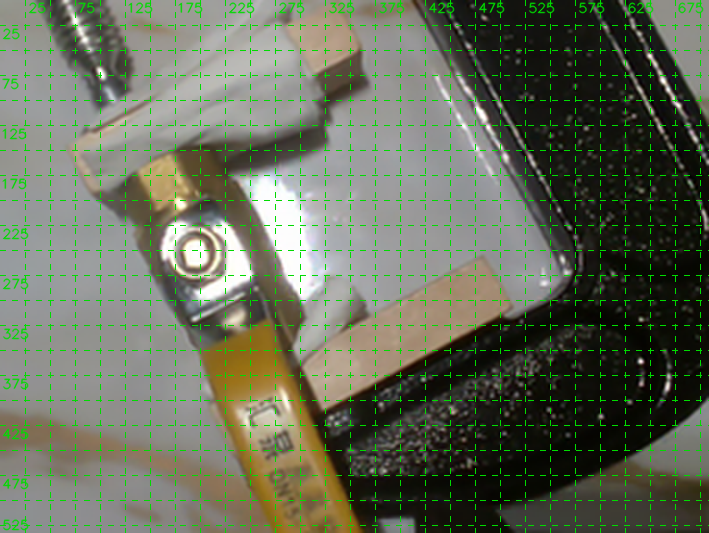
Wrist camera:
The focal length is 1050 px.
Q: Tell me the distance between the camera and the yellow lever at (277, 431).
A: approximately 8.2 in
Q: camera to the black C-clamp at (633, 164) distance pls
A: approximately 10.5 in
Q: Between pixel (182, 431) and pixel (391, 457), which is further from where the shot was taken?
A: pixel (182, 431)
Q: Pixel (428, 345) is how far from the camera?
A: approximately 9.1 in
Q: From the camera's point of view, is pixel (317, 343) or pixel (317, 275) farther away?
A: pixel (317, 275)
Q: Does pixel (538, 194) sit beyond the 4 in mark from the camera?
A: yes
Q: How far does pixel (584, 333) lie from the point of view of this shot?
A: approximately 10.2 in
